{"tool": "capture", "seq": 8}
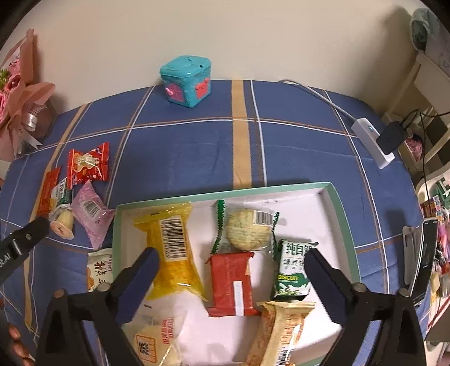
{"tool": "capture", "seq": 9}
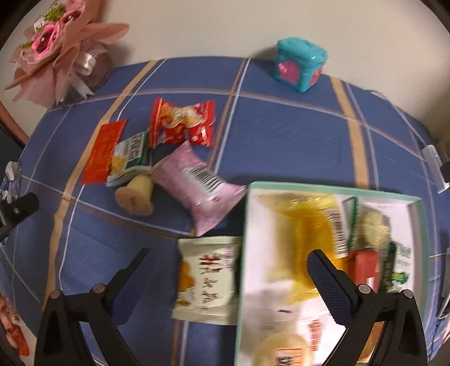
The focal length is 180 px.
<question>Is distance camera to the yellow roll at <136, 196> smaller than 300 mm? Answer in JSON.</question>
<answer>{"value": true}</answer>
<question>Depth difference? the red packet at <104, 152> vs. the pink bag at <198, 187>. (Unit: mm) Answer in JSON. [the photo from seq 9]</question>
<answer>{"value_mm": 61}</answer>
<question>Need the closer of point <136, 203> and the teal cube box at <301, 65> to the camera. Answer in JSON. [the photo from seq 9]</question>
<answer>{"value": "point <136, 203>"}</answer>
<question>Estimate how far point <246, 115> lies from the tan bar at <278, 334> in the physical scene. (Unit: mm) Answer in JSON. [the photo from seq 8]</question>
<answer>{"value_mm": 328}</answer>
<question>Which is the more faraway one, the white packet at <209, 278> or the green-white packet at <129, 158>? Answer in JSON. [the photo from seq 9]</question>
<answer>{"value": "green-white packet"}</answer>
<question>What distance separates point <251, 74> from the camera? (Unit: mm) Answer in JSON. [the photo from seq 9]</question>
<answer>{"value_mm": 304}</answer>
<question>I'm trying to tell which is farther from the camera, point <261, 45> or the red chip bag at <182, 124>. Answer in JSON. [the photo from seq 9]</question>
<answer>{"value": "point <261, 45>"}</answer>
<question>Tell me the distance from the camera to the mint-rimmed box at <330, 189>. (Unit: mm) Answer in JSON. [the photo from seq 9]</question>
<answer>{"value_mm": 174}</answer>
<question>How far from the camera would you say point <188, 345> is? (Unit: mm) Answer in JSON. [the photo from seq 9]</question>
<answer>{"value_mm": 132}</answer>
